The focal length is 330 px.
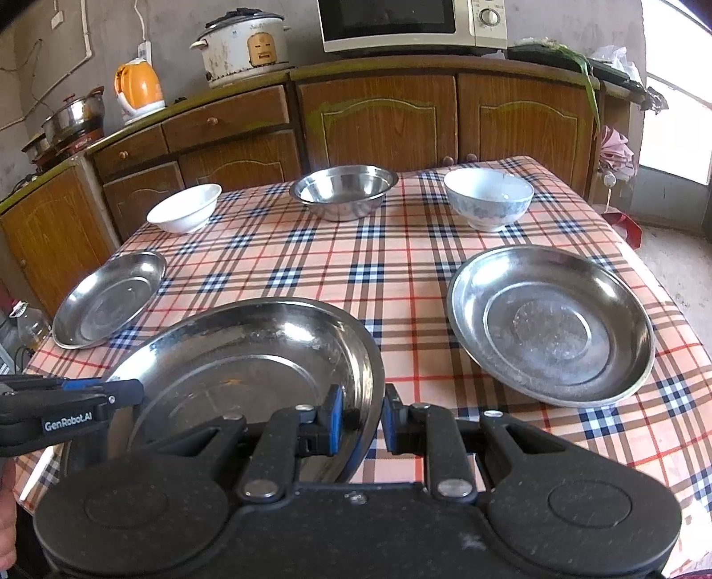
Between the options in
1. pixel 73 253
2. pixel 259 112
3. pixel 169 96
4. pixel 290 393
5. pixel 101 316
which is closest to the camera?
pixel 290 393

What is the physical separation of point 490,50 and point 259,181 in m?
0.721

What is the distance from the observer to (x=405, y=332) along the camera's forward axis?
0.300 meters

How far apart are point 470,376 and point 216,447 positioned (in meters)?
0.222

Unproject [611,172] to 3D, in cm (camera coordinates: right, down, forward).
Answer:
(82.8, -45.6, 77.2)

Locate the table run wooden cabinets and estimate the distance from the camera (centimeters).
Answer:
[382, 120], 69.3 centimeters

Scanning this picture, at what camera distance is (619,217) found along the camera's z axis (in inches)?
34.43

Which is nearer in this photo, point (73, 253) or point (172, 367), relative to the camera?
point (172, 367)

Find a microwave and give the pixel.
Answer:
(413, 24)

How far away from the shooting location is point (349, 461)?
0.122 m

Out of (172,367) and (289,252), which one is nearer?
(172,367)

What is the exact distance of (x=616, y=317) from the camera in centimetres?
26.2

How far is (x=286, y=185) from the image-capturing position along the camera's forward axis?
0.645m

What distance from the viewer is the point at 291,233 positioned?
18.72 inches

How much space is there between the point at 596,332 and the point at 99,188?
53.73 inches

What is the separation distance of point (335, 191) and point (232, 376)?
1.388ft

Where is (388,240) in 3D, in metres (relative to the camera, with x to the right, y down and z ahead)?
(0.041, -0.094, 0.427)

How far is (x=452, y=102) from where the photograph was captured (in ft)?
2.102

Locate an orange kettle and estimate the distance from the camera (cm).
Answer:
[137,89], 71.7 cm

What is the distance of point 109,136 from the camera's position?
725 millimetres

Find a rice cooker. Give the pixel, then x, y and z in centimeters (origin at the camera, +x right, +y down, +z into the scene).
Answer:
(242, 46), at (-32.6, -75.9, 68.0)
